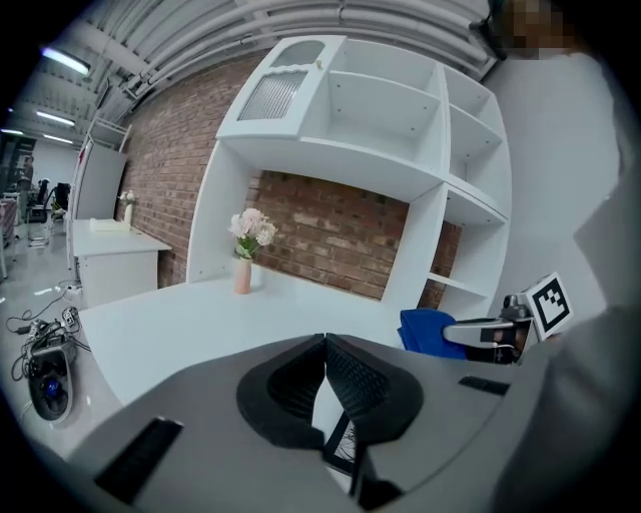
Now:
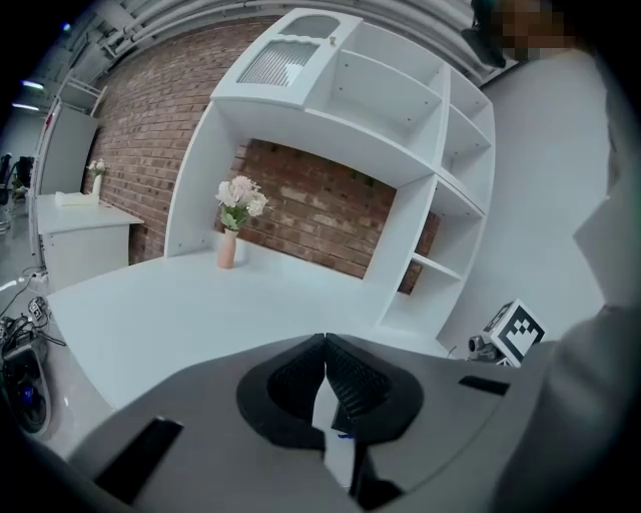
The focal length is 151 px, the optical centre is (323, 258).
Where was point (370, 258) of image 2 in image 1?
[387, 277]
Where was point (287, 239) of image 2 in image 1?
[303, 263]
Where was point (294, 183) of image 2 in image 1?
[306, 209]
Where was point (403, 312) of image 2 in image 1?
hidden
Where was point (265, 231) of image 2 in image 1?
[282, 257]
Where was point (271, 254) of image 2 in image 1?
[287, 279]
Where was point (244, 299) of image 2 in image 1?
[255, 324]
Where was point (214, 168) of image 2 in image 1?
[227, 201]
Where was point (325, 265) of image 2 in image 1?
[341, 287]
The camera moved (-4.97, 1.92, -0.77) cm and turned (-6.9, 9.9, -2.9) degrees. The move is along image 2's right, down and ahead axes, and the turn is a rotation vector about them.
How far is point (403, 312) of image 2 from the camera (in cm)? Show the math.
In image 1: hidden, so can't triangulate
Depth by eye ≈ 61.5 cm
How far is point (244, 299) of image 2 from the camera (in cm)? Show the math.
In image 1: (255, 324)
Lens distortion: too large to triangulate
Depth by eye ≈ 35.5 cm
